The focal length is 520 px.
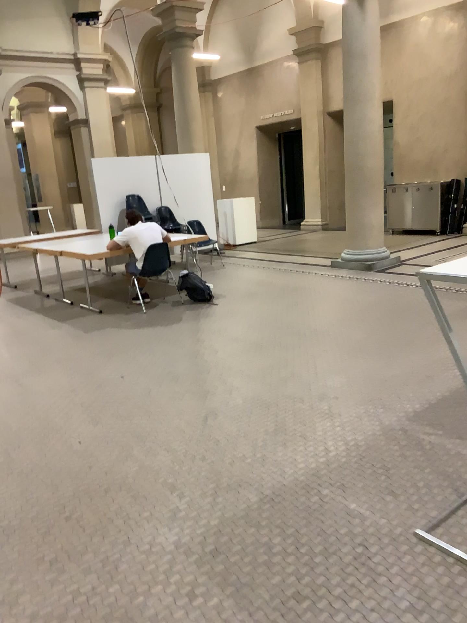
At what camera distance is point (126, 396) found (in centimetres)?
372

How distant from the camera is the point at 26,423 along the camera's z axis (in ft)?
11.2

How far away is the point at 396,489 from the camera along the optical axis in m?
2.41

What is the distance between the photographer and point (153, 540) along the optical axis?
2199 millimetres

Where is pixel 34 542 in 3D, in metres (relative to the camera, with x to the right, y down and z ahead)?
(-0.86, 1.03, 2.24)

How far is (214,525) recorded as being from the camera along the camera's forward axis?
2.26 m

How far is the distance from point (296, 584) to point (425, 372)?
222 cm

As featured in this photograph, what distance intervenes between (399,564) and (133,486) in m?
1.30

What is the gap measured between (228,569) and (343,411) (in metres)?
1.47

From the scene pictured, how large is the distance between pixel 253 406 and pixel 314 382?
0.57m

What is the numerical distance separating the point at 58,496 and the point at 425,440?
6.37 ft

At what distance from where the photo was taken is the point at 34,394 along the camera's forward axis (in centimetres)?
390

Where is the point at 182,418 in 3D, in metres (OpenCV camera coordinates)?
(-0.32, 0.73, 3.31)

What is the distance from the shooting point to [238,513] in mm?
2332

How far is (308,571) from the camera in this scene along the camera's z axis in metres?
1.97

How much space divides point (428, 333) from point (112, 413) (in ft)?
9.30

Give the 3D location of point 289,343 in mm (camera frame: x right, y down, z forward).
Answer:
(511, 345, 4633)

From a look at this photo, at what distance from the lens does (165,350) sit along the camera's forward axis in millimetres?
4672
